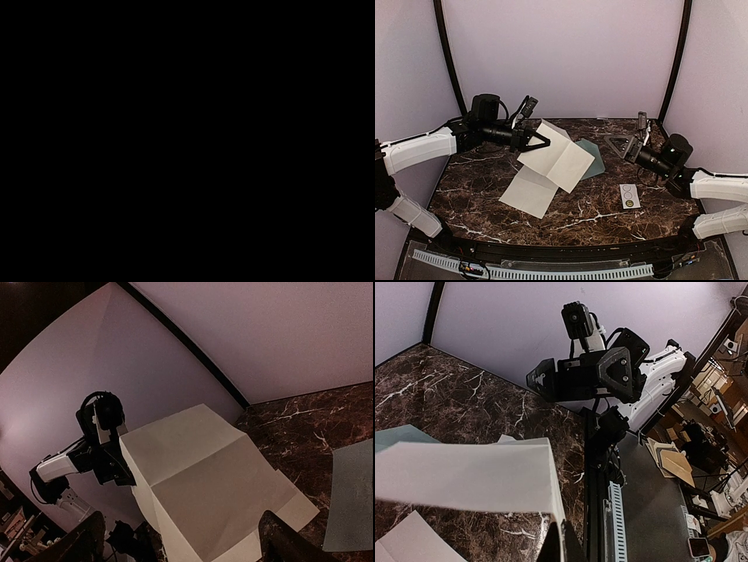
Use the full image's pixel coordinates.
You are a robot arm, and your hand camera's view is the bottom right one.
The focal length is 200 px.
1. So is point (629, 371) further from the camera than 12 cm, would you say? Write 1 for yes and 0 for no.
1
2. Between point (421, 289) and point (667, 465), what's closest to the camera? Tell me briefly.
Point (421, 289) sits closer.
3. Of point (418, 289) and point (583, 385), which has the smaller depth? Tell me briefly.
It looks like point (583, 385) is nearer.
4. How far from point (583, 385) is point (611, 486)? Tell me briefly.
Around 36.8 cm, point to point.
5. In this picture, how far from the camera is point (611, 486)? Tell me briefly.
It's about 54.3 cm away.
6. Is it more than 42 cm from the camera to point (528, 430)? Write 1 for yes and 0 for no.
1
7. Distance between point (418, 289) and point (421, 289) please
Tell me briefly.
Approximately 2.0 cm.
